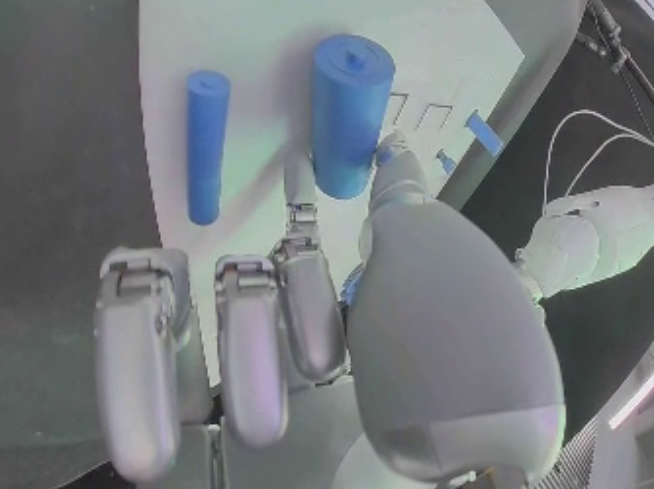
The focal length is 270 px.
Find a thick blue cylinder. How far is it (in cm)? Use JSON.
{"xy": [208, 90], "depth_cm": 7.1}
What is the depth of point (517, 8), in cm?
19.5
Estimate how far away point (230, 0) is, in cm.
6.7
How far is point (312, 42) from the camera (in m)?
0.098
